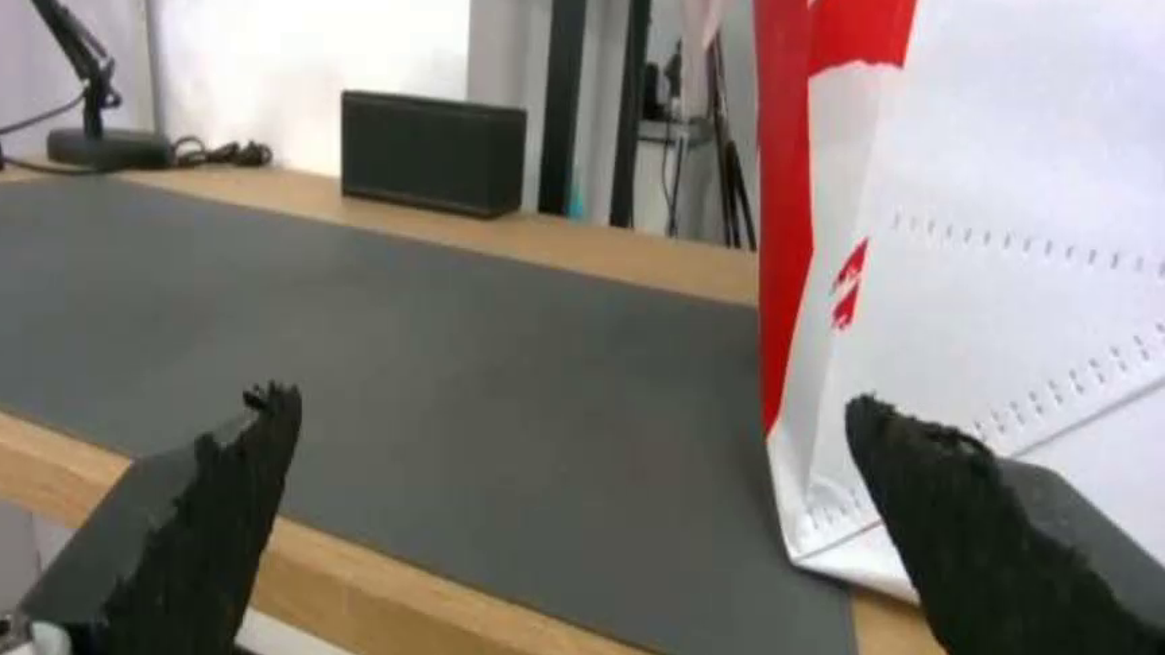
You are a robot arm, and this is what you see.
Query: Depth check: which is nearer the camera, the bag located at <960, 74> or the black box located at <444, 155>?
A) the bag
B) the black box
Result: A) the bag
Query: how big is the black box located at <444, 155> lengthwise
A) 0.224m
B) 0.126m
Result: A) 0.224m
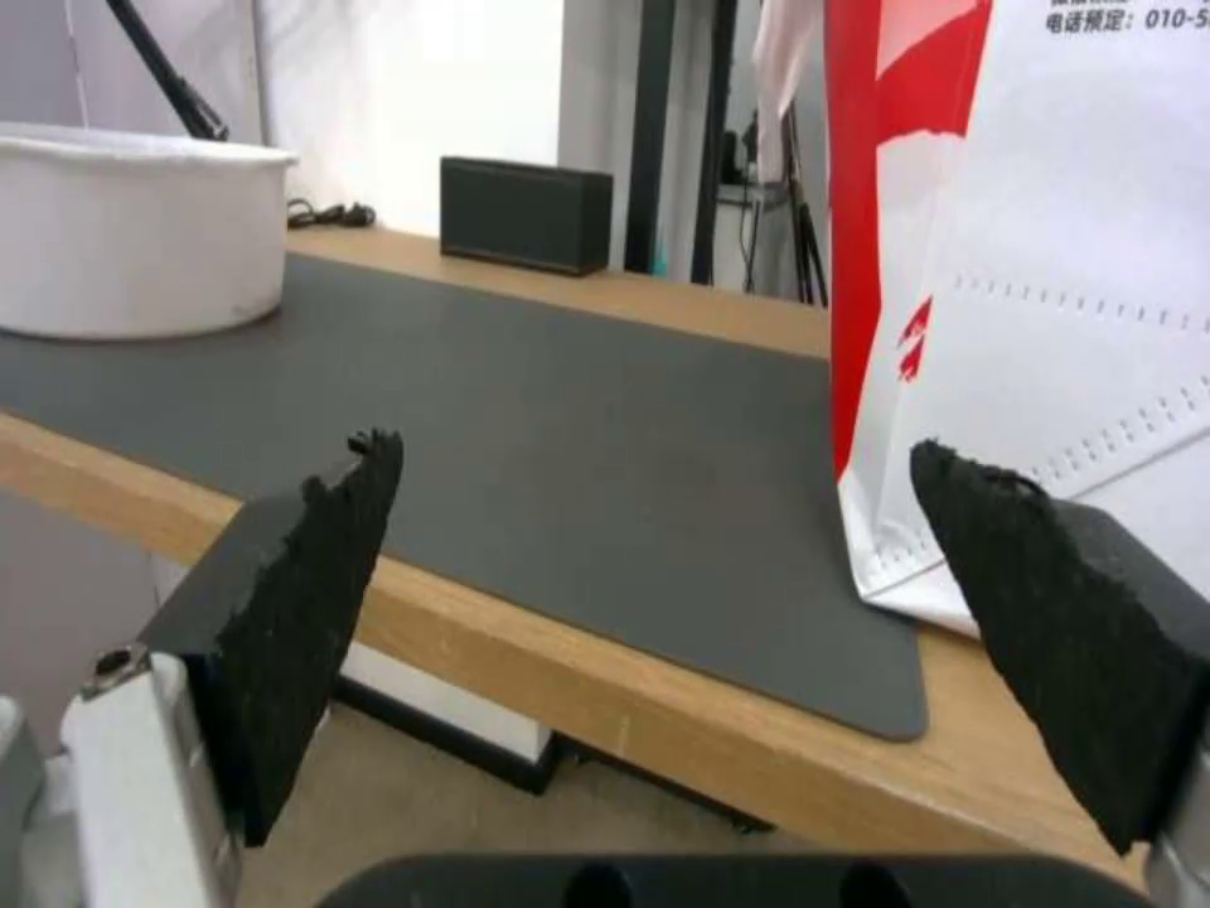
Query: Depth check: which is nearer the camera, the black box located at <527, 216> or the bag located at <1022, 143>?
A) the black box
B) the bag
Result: B) the bag
